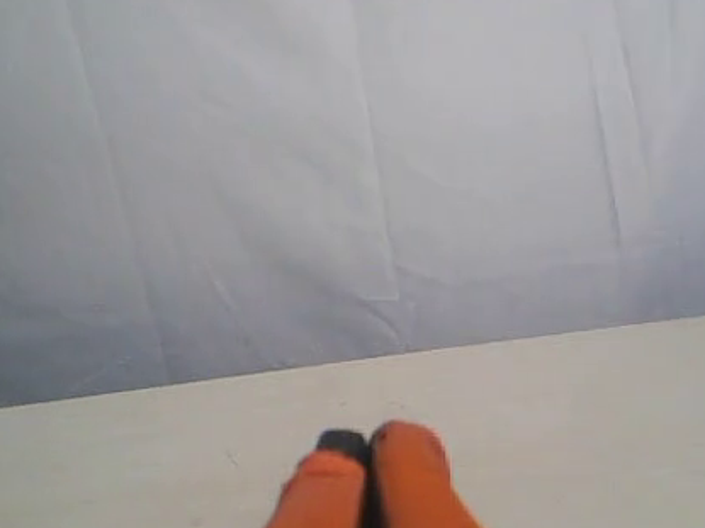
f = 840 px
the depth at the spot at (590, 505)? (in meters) 0.474 meters.
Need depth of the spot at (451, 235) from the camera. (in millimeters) It's 770 millimeters away.
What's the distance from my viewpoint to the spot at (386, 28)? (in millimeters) It's roughly 691 millimeters from the lens.
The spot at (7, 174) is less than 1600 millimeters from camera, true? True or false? true
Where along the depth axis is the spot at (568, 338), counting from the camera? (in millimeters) That's 684 millimeters.
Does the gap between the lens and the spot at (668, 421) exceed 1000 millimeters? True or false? false
